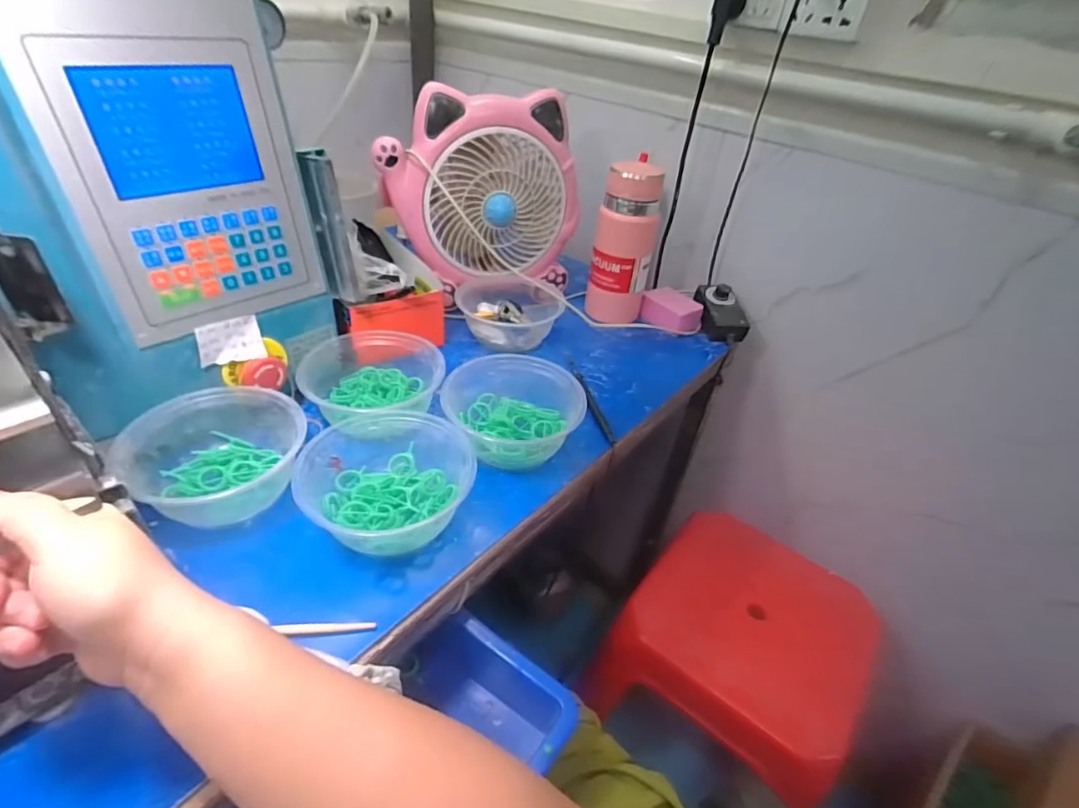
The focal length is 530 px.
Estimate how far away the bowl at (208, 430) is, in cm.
45.7
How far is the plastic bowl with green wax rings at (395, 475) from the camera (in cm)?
44.3
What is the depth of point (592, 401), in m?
0.602
